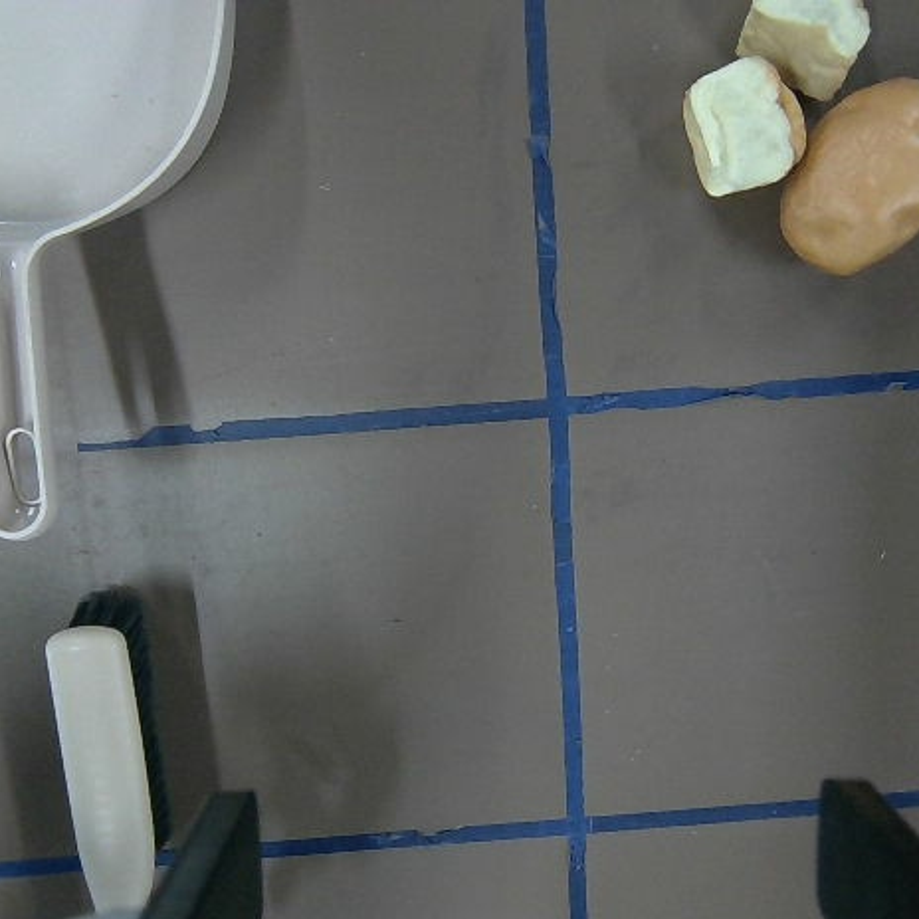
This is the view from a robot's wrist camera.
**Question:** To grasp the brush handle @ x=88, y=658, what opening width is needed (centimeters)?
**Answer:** 3.7 centimeters

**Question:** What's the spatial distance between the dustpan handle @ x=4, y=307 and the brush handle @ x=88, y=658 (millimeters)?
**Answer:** 167 millimeters

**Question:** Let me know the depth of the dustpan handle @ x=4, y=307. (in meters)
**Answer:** 0.407 meters

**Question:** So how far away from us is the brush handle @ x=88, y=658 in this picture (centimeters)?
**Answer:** 44.2 centimeters

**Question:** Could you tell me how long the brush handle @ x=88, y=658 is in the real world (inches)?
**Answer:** 5.8 inches

